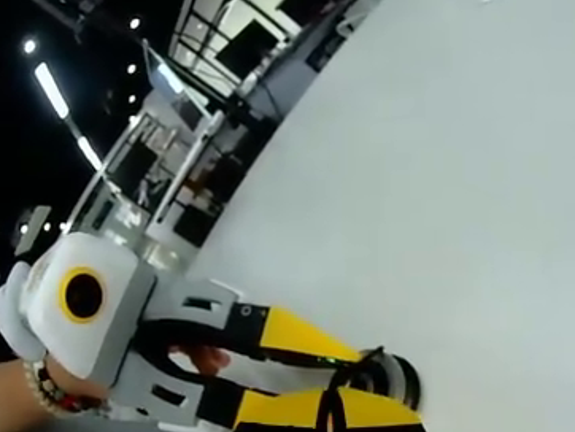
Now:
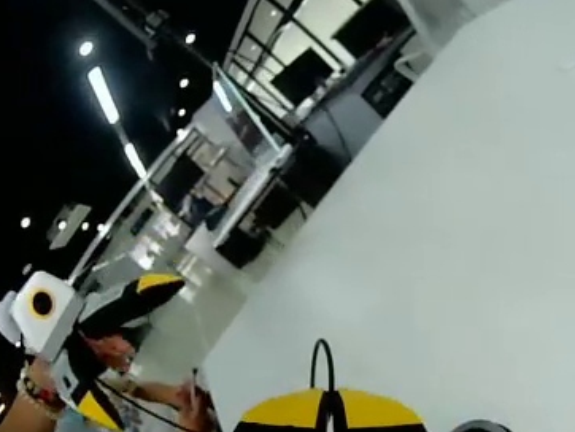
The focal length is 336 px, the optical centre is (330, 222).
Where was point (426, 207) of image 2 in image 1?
[343, 148]
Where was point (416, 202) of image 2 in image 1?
[335, 145]
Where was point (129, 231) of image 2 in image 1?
[91, 226]
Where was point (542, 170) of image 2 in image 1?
[454, 93]
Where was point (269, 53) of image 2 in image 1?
[215, 30]
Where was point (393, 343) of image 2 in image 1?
[305, 284]
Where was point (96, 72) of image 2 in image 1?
[42, 68]
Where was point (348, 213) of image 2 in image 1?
[277, 168]
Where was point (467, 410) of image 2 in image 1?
[373, 345]
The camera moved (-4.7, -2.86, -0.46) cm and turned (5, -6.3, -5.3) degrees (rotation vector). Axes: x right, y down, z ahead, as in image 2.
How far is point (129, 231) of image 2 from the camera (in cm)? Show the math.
Match in image 1: (91, 226)
Lens distortion: too large to triangulate
Estimated depth: about 461.4 cm
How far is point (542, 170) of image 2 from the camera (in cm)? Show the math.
Match in image 1: (454, 93)
Lens distortion: too large to triangulate
Estimated depth: about 24.9 cm
